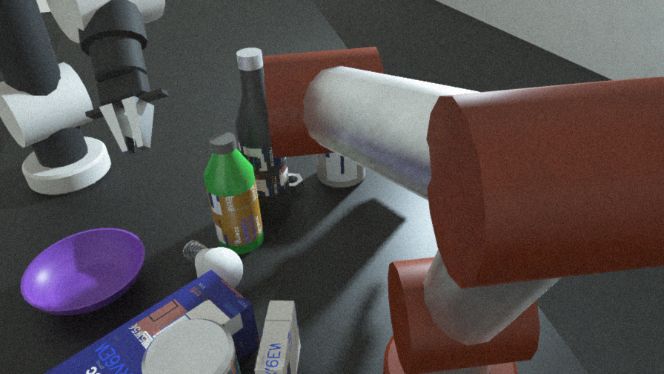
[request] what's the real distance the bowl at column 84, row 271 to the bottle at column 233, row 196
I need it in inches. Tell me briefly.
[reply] Estimated: 8.6 in.
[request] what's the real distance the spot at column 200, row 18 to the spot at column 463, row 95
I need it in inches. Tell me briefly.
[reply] Estimated: 54.7 in.
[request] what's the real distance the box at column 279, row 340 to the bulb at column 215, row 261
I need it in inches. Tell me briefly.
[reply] Estimated: 6.1 in.
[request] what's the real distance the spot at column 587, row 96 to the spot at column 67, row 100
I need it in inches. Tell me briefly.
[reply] Estimated: 28.8 in.
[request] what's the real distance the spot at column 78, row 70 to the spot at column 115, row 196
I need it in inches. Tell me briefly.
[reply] Estimated: 22.1 in.
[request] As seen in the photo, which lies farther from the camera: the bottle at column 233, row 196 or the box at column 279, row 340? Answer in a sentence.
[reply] That would be the bottle.
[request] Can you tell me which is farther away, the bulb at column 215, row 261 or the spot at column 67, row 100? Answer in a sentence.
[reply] I'd go with the spot at column 67, row 100.
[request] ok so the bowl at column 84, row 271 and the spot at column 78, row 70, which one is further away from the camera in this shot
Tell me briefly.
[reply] Looks like the spot at column 78, row 70.
